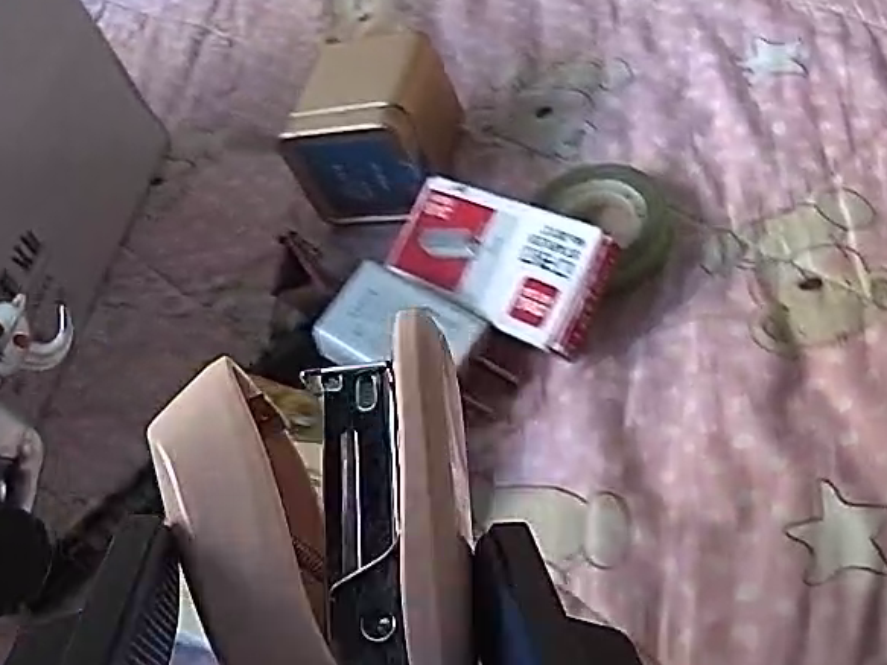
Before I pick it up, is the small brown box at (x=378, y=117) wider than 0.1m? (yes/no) No.
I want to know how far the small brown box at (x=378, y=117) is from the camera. Approximately 0.30m.
